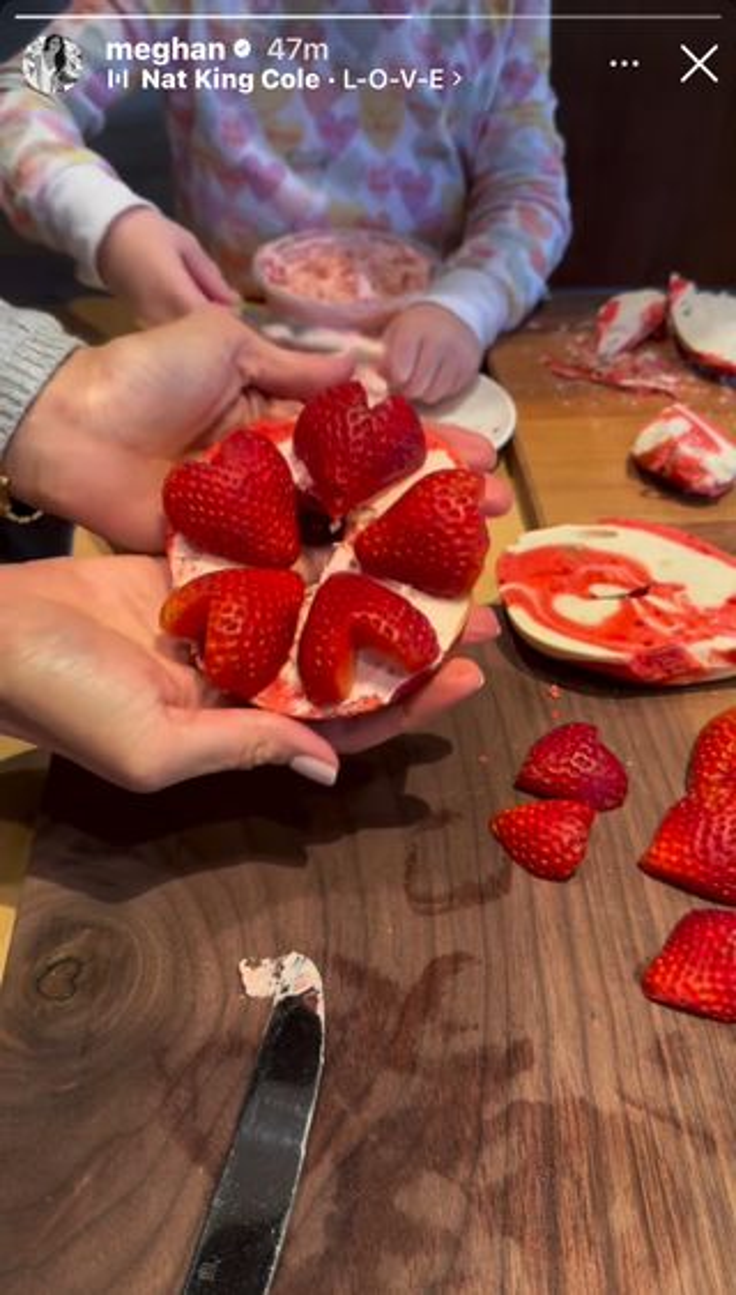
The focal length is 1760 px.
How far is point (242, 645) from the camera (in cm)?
48.5
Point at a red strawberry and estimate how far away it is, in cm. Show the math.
Location: (238, 624)
Opposite edges: (162, 617), (295, 629)
Size in the image = √((295 − 162)² + (629 − 617)²) = 134 px
Real size ≈ 3.7 cm
Distance = focal length × real size / size in the image = 1760 × 3.7 / 134 = 48.6 cm
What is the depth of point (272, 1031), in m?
0.470
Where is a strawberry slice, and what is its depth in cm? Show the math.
Location: (355, 631)
Opposite edges: (300, 656), (422, 612)
Size in the image = √((422 − 300)² + (656 − 612)²) = 130 px
Real size ≈ 3.6 cm
Distance = focal length × real size / size in the image = 1760 × 3.6 / 130 = 48.7 cm
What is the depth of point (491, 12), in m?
0.713
